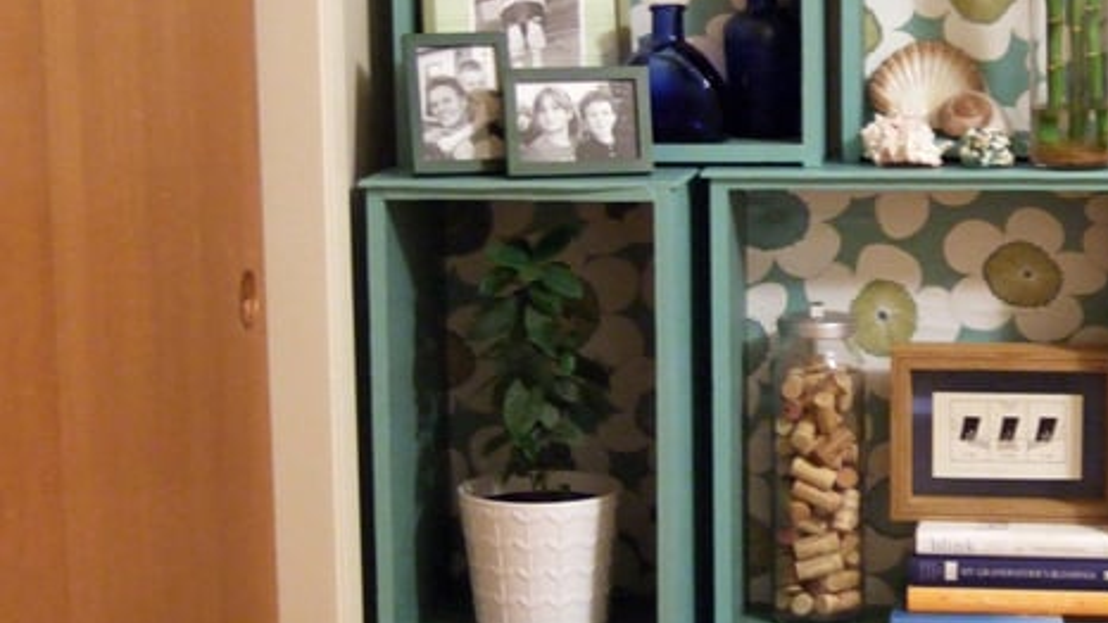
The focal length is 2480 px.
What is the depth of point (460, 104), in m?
2.76
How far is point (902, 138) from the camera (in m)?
2.77
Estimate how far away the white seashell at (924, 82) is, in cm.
288.1
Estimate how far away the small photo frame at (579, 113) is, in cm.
272.3
